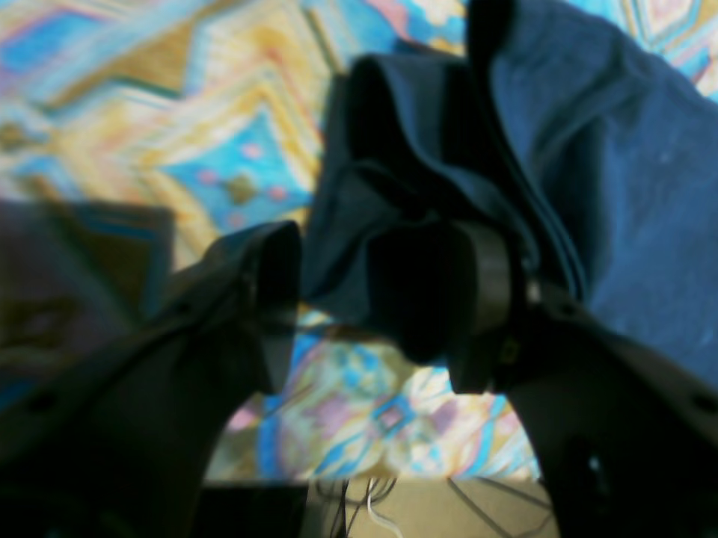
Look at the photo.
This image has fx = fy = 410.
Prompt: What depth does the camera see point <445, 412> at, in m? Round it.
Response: 0.14 meters

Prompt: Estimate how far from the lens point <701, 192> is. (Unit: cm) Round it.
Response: 14 centimeters

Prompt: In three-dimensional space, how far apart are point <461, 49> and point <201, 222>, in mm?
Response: 87 millimeters

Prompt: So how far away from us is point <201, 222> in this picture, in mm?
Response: 112 millimeters

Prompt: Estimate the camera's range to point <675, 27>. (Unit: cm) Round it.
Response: 14 centimeters

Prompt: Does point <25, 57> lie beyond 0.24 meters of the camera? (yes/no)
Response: no

